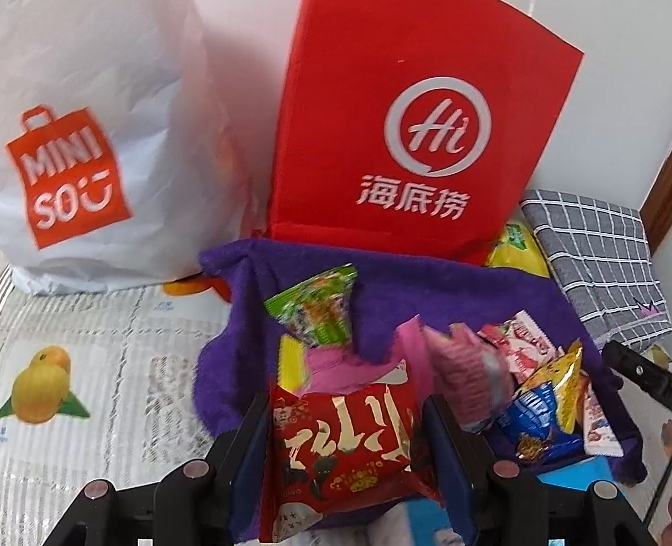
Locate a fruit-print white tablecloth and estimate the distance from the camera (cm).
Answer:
(70, 361), 19.7 cm

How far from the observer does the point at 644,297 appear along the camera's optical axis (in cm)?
40.0

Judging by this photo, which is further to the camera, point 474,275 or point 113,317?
point 474,275

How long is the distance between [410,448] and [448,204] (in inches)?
9.49

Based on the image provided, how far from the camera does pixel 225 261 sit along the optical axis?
0.850ft

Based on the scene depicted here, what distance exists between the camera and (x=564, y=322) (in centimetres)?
30.8

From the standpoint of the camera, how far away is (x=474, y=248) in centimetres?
33.2

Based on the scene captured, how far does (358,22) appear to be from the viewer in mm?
184

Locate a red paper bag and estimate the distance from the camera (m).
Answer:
(413, 104), 0.228 m

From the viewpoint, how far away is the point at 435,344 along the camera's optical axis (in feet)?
0.661

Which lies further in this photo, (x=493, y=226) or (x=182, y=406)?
(x=493, y=226)

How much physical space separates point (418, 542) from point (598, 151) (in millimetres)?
571

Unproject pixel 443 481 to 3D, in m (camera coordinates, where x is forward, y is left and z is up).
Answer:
(0.077, -0.028, -0.054)

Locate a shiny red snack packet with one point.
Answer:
[344, 453]

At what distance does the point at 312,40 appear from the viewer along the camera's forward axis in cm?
19.0

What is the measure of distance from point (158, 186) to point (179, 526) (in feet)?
0.678

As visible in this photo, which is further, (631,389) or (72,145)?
(631,389)

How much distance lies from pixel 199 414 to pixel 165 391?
0.055 meters

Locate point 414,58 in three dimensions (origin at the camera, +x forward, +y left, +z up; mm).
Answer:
(204, -51, 148)

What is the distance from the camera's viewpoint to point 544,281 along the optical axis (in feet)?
1.116
